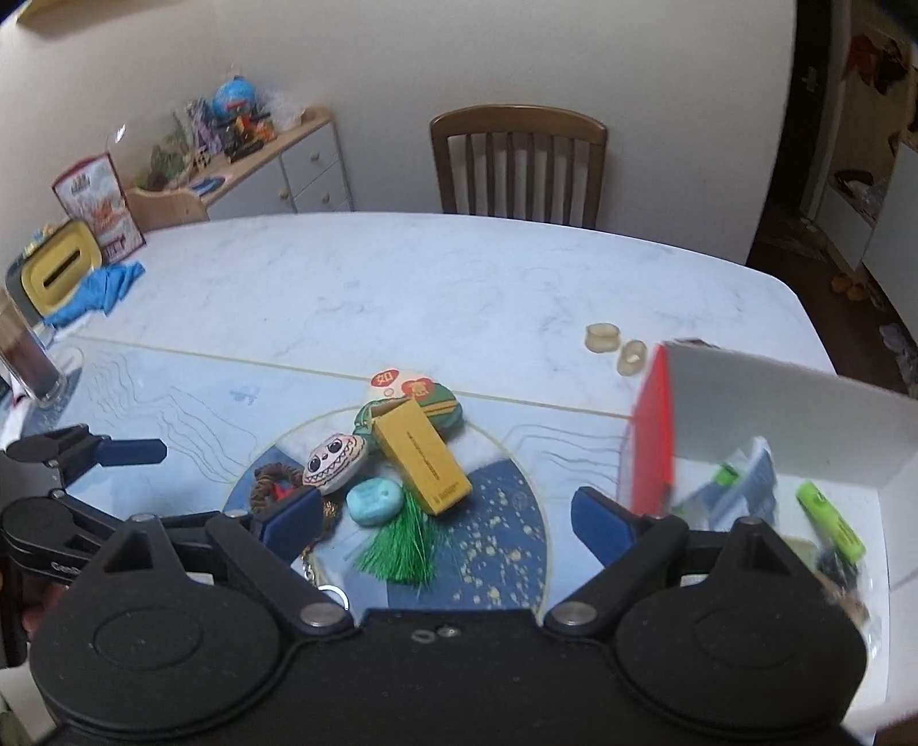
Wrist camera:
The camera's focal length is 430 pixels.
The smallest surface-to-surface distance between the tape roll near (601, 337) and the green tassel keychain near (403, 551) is 8.2 inches.
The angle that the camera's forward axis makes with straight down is 42°.
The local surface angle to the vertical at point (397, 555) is 75°.
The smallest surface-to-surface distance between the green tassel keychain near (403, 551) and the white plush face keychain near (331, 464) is 1.3 inches.
